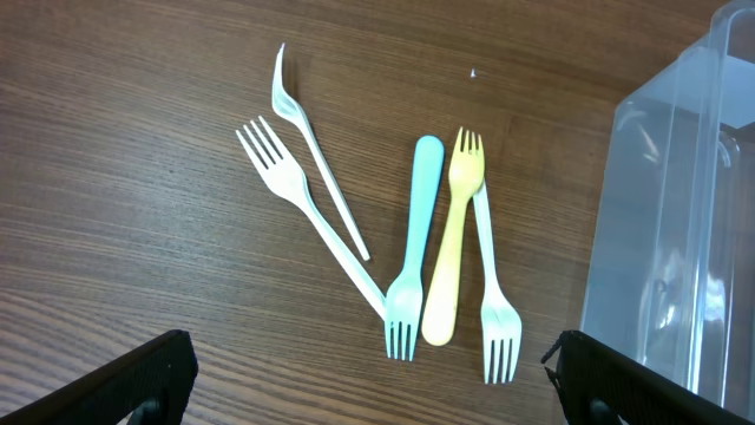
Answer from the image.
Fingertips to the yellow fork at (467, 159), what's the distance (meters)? 0.211 m.
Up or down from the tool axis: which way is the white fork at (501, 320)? Down.
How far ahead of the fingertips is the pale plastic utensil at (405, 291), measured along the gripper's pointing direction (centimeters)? 14.0 cm.
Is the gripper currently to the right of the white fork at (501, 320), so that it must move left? No.
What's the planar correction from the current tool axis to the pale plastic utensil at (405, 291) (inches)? Right: 0.7 in, down: 3.5 in.
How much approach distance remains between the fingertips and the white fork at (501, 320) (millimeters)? 132 mm.
